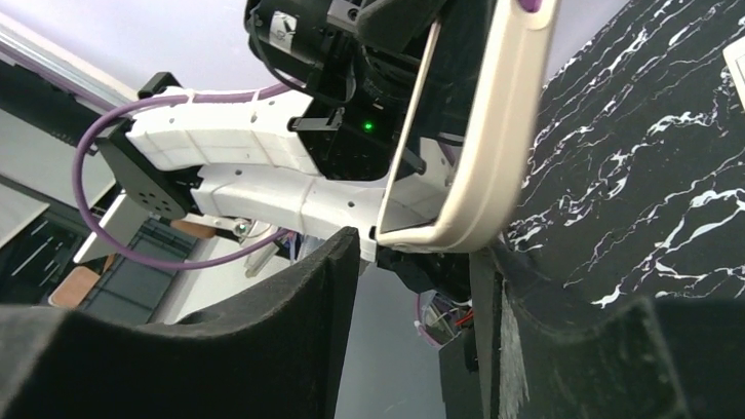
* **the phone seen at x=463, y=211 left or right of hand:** right
